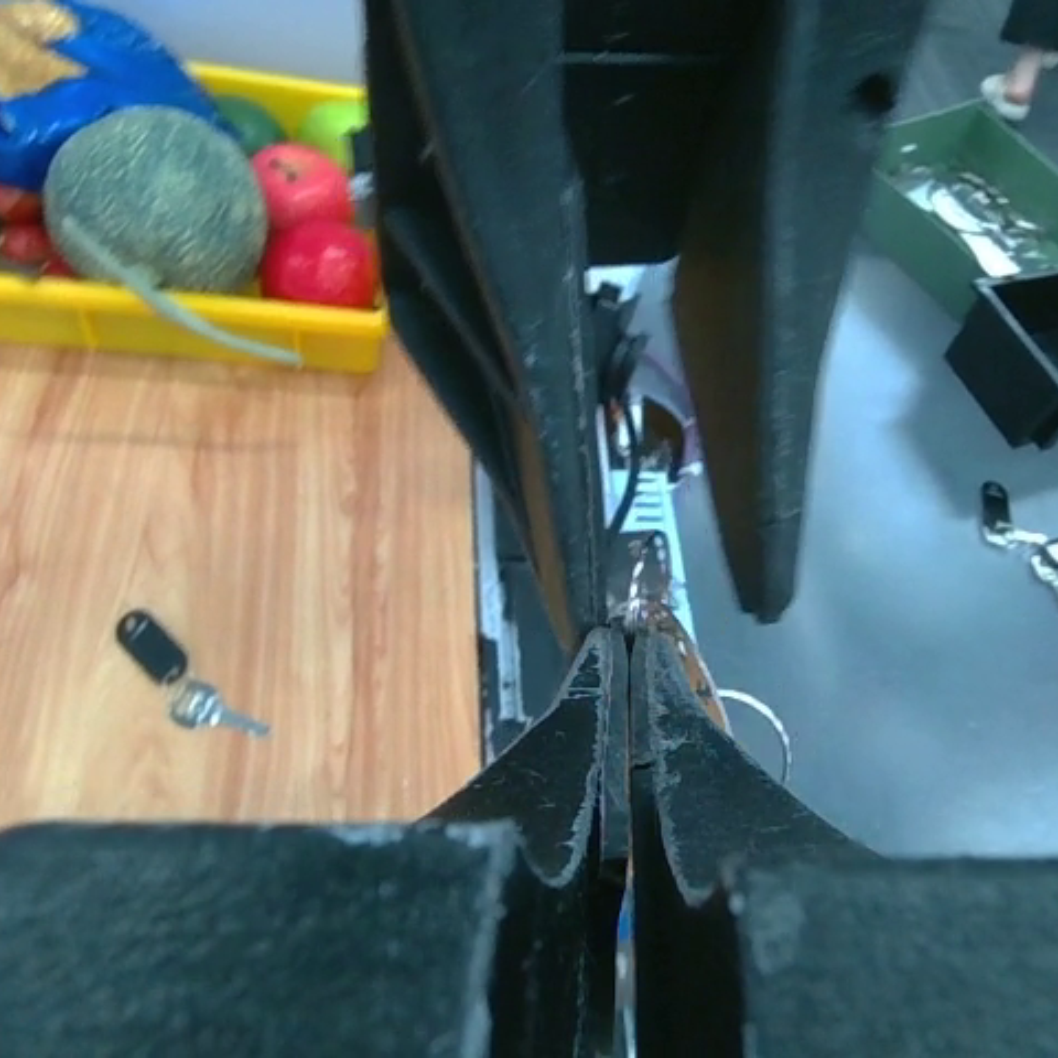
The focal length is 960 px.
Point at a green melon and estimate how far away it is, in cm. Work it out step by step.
Position in the image: (155, 210)
Opposite edges: (145, 278), (170, 108)
Span in pixels = √((170 − 145)² + (278 − 108)²) = 172 px
Physical span ≈ 10.2 cm
Distance = focal length × physical span / span in pixels = 960 × 10.2 / 172 = 56.9 cm
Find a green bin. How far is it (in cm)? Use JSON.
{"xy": [959, 137], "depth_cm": 92.5}
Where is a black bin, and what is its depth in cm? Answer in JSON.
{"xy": [1050, 375], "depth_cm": 69.1}
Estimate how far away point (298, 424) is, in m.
0.610
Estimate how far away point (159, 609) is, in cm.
52.1
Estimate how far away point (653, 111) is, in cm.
15.8
